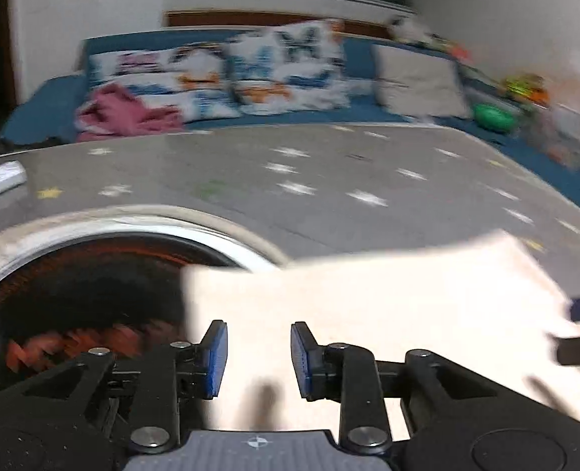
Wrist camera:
### Tell me the distance from the viewpoint to the surface at (x=435, y=413). Roughly is fine. Tell me briefly.
The depth is 7 cm.

### Tell me the distance from the viewpoint to the surface at (x=537, y=50). Roughly is fine. Tell me briefly.
The depth is 174 cm.

### Tell me the distance from the viewpoint to the surface at (x=88, y=176). Roughly is fine. Tell me briefly.
The depth is 35 cm.

### Tell me the distance from the viewpoint to the surface at (x=392, y=55). Roughly is fine. Tell me briefly.
The depth is 192 cm.

### Tell me the distance from the viewpoint to the surface at (x=71, y=242). Roughly is fine. Tell me briefly.
The depth is 26 cm.

### Tell me the distance from the viewpoint to the surface at (x=7, y=5). Roughly is fine. Tell me briefly.
The depth is 114 cm.

### distance camera the surface at (x=84, y=108)
Roughly is fine. Tell me briefly.
122 cm or so.

### distance the surface at (x=84, y=108) and the surface at (x=71, y=242)
Roughly is fine. Tell me briefly.
Estimated: 125 cm.

